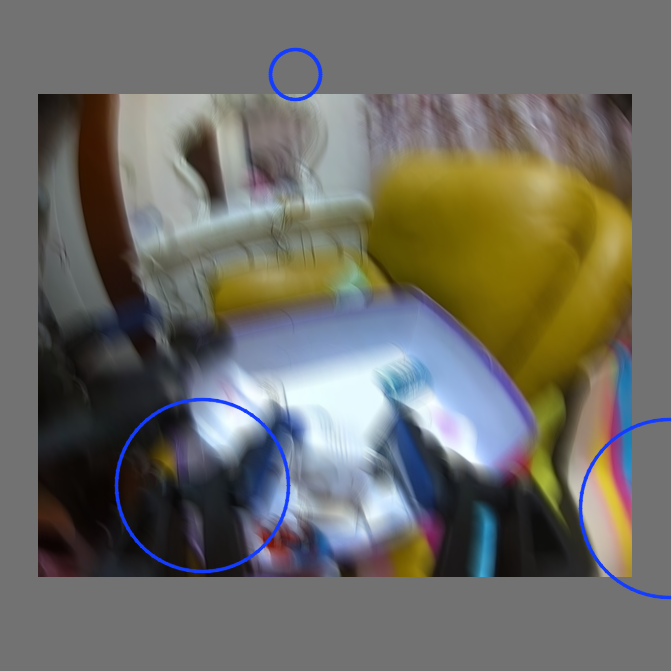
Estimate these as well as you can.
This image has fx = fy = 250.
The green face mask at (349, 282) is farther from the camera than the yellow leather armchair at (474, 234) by 41.2cm.
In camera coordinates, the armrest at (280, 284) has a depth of 73.4cm.
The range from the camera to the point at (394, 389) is 29.6cm.
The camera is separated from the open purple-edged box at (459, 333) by 25.9cm.
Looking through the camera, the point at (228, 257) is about 87.0cm away.
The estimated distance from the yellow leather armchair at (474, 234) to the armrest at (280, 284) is 57.5cm.
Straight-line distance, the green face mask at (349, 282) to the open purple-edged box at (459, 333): 48.4cm.
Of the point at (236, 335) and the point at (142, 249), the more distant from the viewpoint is the point at (142, 249).
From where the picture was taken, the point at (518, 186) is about 22.2cm away.
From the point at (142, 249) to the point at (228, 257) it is 43.6cm.
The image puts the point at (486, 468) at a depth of 21.0cm.
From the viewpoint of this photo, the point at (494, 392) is 21.3cm away.
